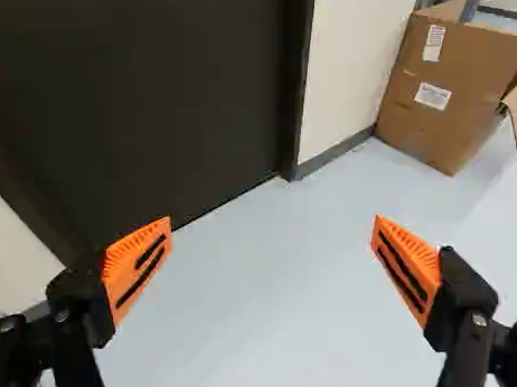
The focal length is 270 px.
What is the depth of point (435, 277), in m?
0.12
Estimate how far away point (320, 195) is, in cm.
133.8
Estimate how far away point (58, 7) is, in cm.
62.3
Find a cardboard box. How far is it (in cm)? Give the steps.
Pixel: (458, 81)
Endpoints: (428, 163), (494, 30)
Apparent span = √((494 - 428)² + (163 - 30)²) = 148 px
Real span ≈ 68.1 cm
Depth = focal length · real span / apparent span = 270 · 68.1 / 148 = 124.2 cm
